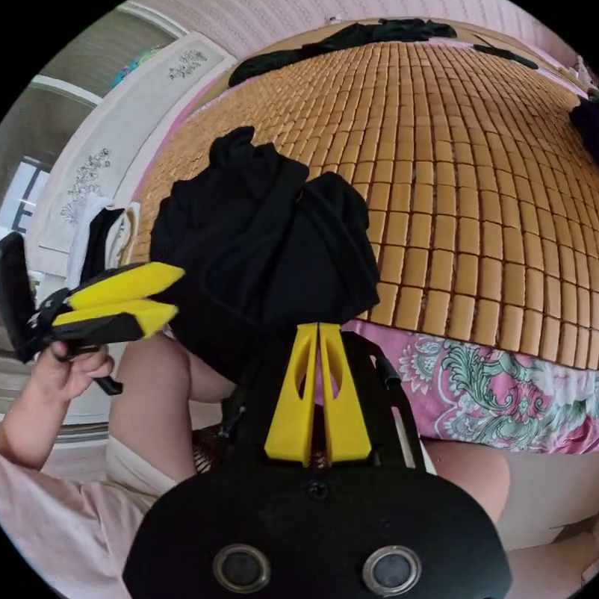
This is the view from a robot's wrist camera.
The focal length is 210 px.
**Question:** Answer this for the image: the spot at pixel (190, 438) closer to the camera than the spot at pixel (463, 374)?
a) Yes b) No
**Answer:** b) No

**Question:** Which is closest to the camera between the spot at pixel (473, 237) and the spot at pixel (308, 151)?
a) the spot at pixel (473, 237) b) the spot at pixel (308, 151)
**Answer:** a) the spot at pixel (473, 237)

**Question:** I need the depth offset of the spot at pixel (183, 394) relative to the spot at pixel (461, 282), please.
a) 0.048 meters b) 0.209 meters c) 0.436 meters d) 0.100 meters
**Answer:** b) 0.209 meters

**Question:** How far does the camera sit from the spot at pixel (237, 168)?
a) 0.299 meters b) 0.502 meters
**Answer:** a) 0.299 meters

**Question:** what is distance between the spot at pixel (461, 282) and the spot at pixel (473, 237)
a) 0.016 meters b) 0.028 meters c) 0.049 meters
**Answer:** c) 0.049 meters

